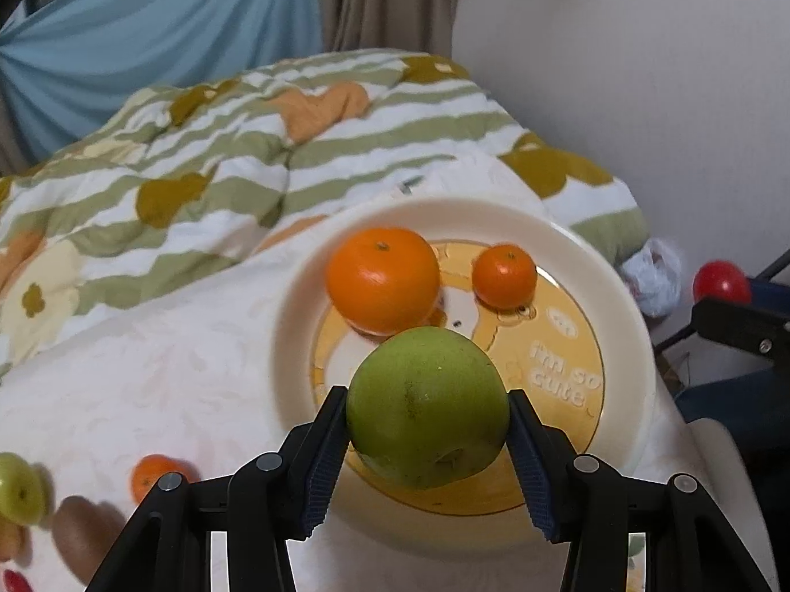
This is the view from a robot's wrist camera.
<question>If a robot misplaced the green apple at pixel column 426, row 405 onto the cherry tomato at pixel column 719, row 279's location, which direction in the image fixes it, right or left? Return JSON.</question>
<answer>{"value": "left"}</answer>
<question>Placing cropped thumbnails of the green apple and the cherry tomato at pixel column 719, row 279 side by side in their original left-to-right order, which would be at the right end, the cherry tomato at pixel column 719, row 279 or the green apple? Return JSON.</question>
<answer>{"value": "the cherry tomato"}</answer>
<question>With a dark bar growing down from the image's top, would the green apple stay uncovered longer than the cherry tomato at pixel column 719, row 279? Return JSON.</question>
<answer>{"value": "yes"}</answer>
